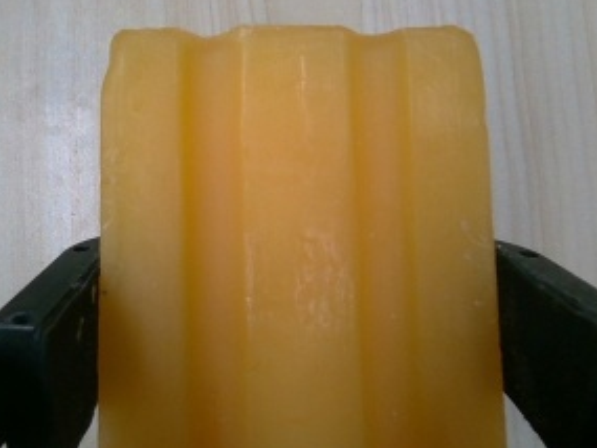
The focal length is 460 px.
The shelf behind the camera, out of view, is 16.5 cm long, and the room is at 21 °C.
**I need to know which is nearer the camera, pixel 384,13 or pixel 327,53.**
Pixel 327,53.

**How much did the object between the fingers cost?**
Can't tell from the photo

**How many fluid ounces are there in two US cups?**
There are 16 US fluid ounces in two US cups.

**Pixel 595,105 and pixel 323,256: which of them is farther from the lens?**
Pixel 595,105.

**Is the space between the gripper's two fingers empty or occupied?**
Occupied

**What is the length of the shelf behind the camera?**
The shelf is 16.5 cm long.

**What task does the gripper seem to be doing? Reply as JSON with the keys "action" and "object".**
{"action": "gripping or about to grip", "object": "yellow-orange grooved block"}

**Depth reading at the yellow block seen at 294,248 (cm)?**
7.4 cm.

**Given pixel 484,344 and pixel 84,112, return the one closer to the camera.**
Pixel 484,344.

